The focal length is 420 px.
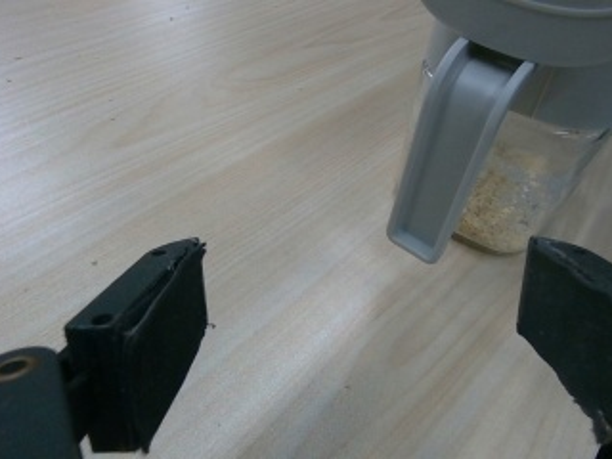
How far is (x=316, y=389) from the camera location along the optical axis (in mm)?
138

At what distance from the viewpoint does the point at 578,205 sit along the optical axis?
7.86 inches

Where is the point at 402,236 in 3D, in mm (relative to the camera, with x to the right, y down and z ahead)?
(36, 2, 150)

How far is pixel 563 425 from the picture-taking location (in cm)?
13.2

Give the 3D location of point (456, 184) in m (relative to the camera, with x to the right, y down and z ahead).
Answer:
(0.047, -0.014, 0.128)

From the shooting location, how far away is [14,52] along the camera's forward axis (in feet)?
0.913

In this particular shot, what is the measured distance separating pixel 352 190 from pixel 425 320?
7.4cm

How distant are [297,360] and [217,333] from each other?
0.030 meters

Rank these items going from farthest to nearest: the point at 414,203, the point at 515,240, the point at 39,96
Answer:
the point at 39,96 → the point at 515,240 → the point at 414,203

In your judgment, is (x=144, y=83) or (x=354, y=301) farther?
(x=144, y=83)

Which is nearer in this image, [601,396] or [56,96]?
[601,396]

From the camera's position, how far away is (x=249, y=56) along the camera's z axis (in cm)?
29.1

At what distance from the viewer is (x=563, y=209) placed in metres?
0.198

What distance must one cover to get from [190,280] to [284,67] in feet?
0.748

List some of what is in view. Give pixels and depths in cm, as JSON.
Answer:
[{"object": "jar", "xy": [507, 192], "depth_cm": 15.5}, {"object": "lid", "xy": [546, 27], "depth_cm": 9.7}]

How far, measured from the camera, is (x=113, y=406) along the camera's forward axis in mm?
65

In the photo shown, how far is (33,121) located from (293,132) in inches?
5.47

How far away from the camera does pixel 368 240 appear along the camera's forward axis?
0.182m
